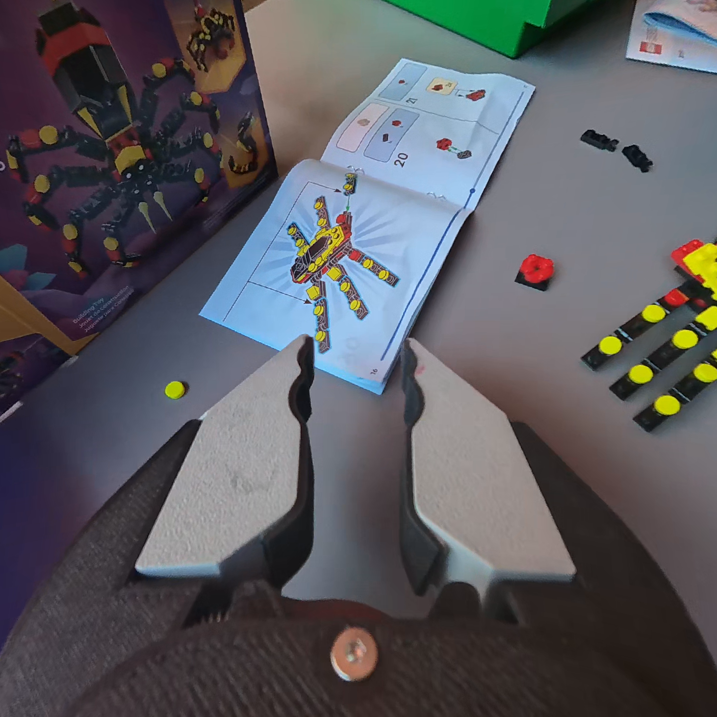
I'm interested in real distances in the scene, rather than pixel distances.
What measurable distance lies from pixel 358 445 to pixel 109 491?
105 mm

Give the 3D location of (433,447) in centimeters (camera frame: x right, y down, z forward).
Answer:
(1.6, 2.0, 8.5)

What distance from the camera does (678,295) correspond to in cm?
18.4

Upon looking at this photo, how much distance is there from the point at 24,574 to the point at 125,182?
161 millimetres

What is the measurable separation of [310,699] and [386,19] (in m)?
0.44

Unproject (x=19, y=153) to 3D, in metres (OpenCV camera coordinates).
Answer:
(-0.115, -0.068, 0.138)

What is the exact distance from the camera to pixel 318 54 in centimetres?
32.2

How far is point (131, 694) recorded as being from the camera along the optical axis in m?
0.04

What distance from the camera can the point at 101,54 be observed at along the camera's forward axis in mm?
144

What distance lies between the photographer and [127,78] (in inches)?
6.09

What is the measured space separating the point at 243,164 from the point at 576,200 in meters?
0.19

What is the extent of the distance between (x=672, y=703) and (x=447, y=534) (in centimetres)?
3.3

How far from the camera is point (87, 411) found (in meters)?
0.18

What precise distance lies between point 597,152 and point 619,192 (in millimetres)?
37

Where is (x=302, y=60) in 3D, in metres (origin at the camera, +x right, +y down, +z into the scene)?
(-0.043, -0.228, 0.318)

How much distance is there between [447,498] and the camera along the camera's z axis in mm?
73

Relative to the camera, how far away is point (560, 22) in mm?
323

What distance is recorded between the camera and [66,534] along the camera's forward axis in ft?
0.50
